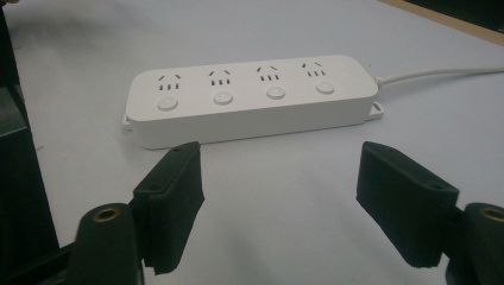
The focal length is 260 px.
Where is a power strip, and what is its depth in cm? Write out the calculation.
Pixel: (222, 102)
Opposite edges: (125, 112), (375, 84)
Size in pixels = √((375 − 125)² + (112 − 84)²) = 252 px
Actual size ≈ 20.1 cm
Depth = focal length × actual size / size in pixels = 260 × 20.1 / 252 = 20.7 cm
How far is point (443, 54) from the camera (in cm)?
31.2
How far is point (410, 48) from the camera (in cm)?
32.0
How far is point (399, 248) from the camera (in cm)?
7.8
